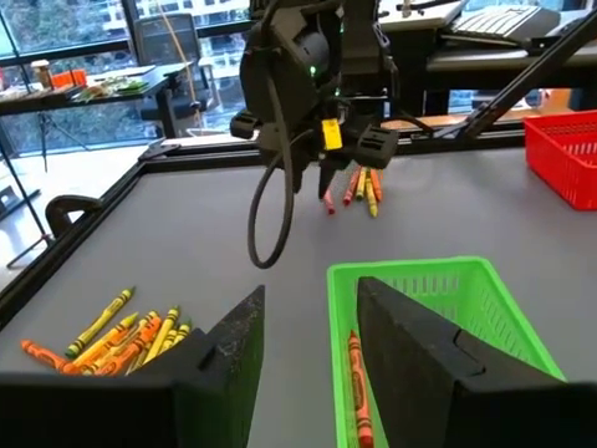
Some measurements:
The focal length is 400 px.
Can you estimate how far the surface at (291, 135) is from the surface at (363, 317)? It's about 272 millimeters.
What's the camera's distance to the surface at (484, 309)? Roughly 281 millimeters from the viewpoint.
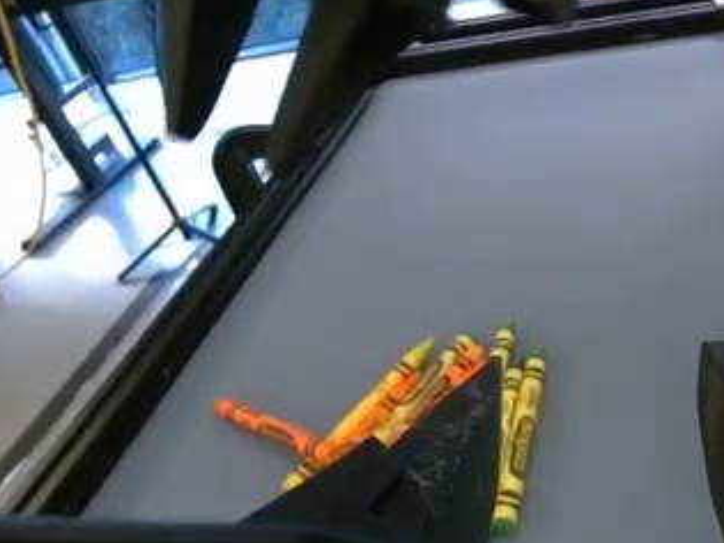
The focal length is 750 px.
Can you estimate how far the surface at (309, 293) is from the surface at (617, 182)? It's about 182 millimeters.
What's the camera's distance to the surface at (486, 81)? Roughly 576 millimeters from the viewpoint.
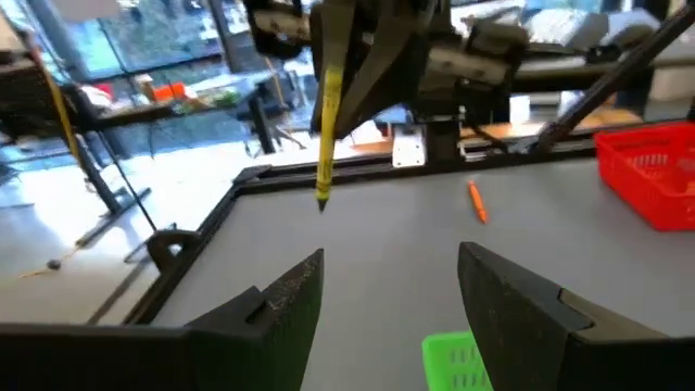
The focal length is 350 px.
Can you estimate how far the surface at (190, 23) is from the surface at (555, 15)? It's about 3015 millimeters.
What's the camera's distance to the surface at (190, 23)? Roughly 3037 millimeters from the viewpoint.
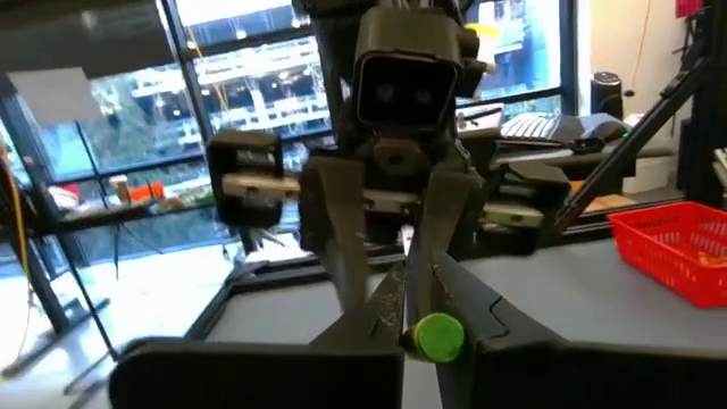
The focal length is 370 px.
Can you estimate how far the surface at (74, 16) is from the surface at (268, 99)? It's about 1524 millimeters.
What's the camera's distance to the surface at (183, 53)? Roughly 2924 millimeters from the viewpoint.
